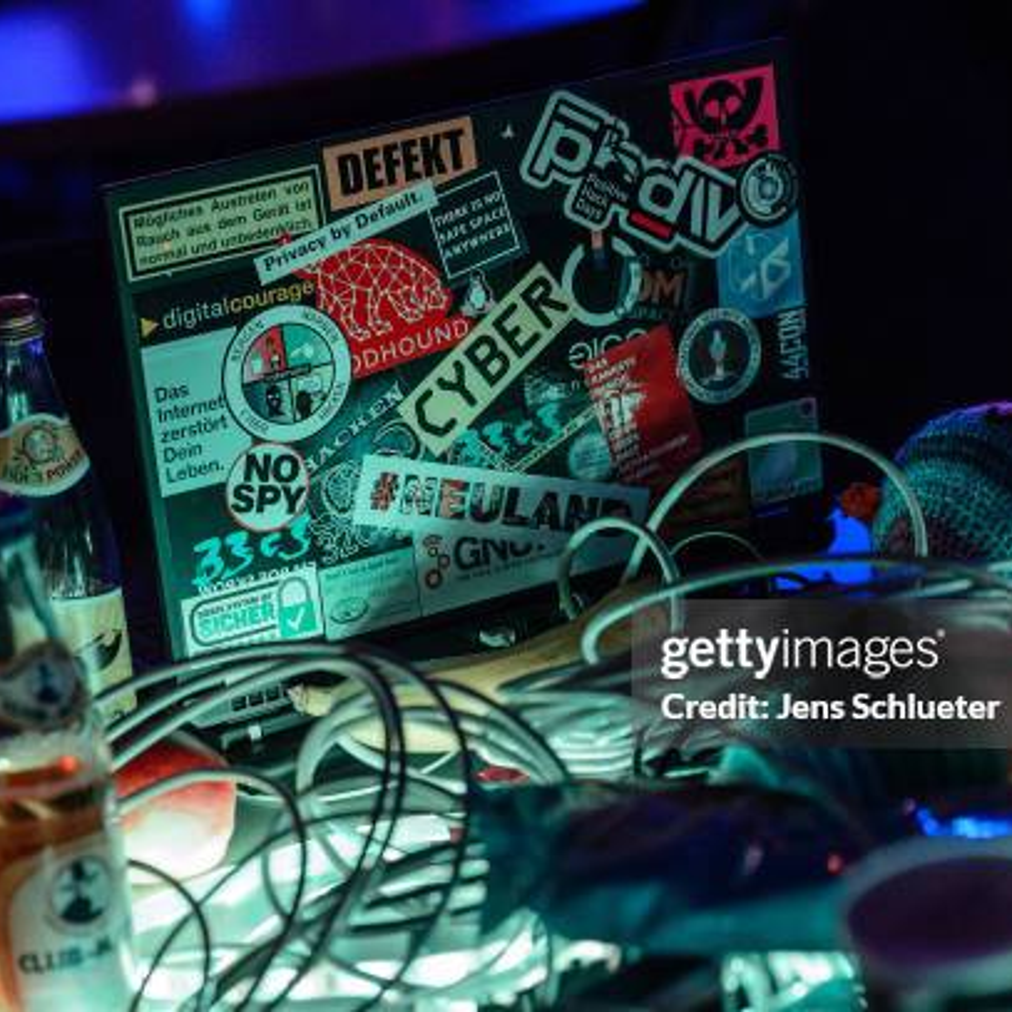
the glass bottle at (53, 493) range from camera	1.52 meters.
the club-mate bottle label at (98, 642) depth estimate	1.51 meters.
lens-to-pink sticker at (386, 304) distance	1.48 meters.
